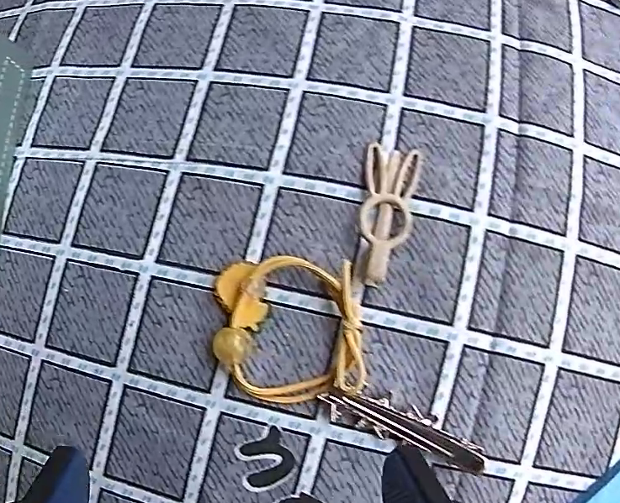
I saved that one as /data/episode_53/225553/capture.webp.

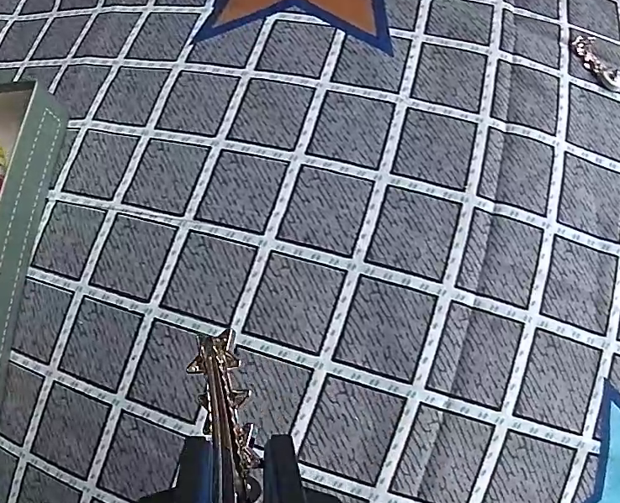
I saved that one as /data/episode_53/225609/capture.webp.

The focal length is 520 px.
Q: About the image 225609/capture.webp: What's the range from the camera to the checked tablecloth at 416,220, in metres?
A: Around 0.224 metres.
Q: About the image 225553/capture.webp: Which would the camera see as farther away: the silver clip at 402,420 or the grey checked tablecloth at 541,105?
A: The grey checked tablecloth.
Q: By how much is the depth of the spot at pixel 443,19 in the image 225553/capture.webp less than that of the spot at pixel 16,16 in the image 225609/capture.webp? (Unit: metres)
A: 0.097 metres.
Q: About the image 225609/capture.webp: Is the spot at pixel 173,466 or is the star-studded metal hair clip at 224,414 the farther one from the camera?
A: The spot at pixel 173,466.
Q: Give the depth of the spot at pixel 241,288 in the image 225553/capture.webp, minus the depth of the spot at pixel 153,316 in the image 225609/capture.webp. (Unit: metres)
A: -0.038 metres.
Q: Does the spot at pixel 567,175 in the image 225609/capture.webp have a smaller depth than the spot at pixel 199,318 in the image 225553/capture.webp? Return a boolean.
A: False
